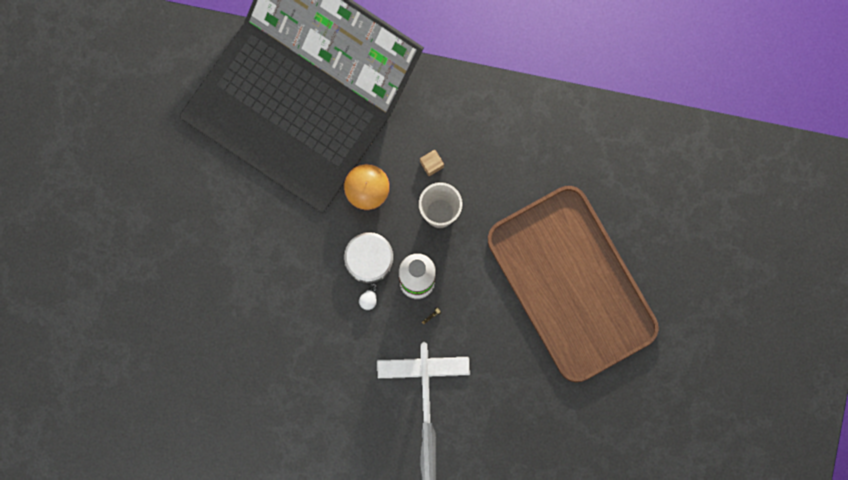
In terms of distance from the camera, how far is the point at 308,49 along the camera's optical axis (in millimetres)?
4569

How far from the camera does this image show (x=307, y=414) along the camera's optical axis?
4.513m

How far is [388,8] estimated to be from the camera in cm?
554.5

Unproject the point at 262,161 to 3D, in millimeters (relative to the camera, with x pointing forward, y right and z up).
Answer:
(4568, -286, 139)

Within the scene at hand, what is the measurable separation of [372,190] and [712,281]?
621 millimetres

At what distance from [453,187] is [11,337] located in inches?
32.31

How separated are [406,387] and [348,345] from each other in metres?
0.126

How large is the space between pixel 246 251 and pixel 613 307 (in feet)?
2.147

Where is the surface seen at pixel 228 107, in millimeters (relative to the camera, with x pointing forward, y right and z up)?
(4583, -347, 235)

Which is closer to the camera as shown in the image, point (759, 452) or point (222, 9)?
point (759, 452)

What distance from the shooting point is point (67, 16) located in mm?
4619

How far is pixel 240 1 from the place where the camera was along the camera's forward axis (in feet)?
18.197

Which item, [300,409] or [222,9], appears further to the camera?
[222,9]

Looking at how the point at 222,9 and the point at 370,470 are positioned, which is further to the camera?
the point at 222,9

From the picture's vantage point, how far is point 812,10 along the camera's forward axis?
5548 millimetres

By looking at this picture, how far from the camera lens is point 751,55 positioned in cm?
553.3

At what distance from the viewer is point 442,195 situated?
453.8 centimetres
